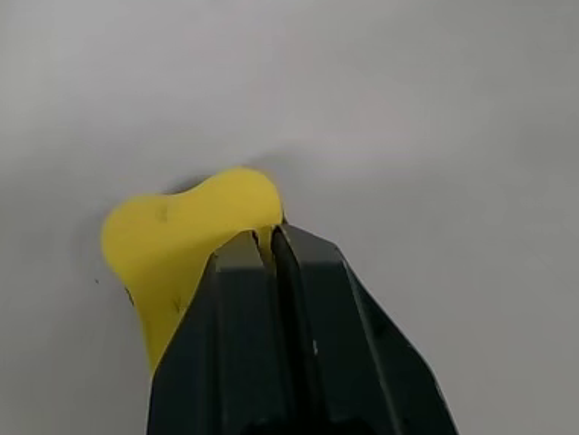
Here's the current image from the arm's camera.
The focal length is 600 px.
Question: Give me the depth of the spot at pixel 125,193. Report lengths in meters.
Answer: 0.111 m

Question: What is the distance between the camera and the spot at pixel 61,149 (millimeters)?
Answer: 111 mm

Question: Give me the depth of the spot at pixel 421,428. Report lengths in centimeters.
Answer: 6.5 cm

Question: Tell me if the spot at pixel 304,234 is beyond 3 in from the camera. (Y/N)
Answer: Y

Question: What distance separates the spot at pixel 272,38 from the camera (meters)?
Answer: 0.118 m

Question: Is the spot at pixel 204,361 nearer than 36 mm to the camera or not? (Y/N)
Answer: N

